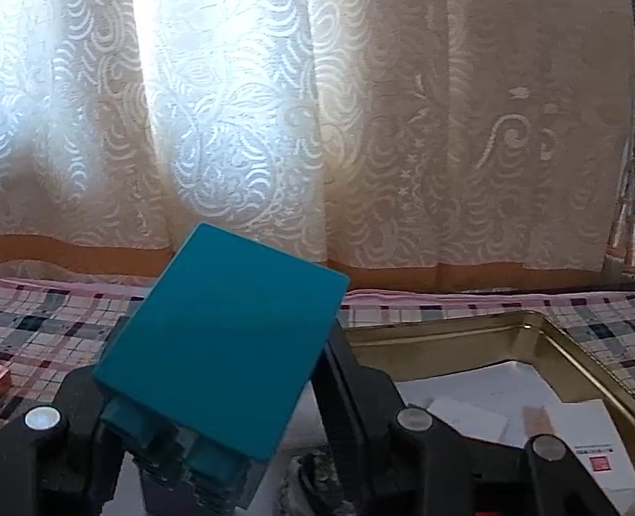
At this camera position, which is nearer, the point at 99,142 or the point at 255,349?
the point at 255,349

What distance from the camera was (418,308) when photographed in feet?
1.341

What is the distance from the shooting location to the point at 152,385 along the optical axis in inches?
2.67

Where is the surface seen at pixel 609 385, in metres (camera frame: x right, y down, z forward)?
(0.178, 0.079, 0.235)

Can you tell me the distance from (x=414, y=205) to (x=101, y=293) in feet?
0.963

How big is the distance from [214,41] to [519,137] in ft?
0.905

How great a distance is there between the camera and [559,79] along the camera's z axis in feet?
1.196

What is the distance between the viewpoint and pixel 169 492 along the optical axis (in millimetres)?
180

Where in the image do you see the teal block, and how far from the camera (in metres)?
(220, 345), 0.074 metres

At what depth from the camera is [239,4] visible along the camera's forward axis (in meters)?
0.322

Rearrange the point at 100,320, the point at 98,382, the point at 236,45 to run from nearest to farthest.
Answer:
the point at 98,382 < the point at 236,45 < the point at 100,320

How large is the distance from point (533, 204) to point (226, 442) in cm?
42.3

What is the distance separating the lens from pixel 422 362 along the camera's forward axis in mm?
304

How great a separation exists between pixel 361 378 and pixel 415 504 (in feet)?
0.105

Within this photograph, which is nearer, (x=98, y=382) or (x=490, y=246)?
(x=98, y=382)

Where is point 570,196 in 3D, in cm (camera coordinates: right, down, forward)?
(25.6, -5.3, 41.8)

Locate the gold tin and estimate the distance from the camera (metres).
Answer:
(601, 369), 0.244 metres

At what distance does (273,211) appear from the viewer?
40.3cm

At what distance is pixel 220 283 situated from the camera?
81 millimetres
